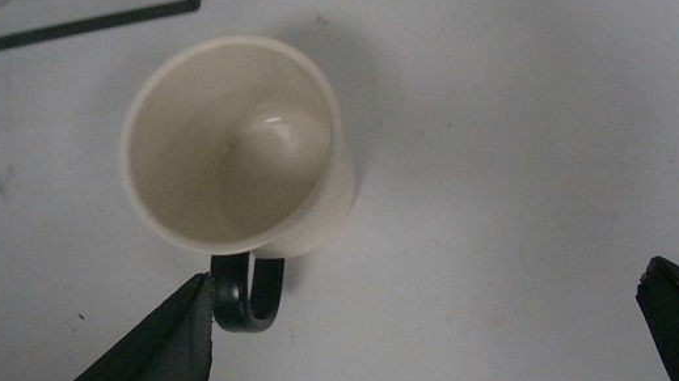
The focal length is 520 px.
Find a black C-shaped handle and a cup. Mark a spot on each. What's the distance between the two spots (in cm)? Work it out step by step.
Black C-shaped handle: pixel (237, 313), depth ≈ 21.4 cm
Cup: pixel (237, 165), depth ≈ 29.7 cm
Offset across the image ≈ 6.3 cm
Depth offset = 29.7 - 21.4 = 8.3 cm
Total distance = sqrt(offset across the image^2 + depth offset^2) = sqrt(6.3^2 + 8.3^2) = 10.4 cm
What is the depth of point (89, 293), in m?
0.284
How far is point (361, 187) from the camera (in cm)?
28.7
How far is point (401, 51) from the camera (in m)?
0.307
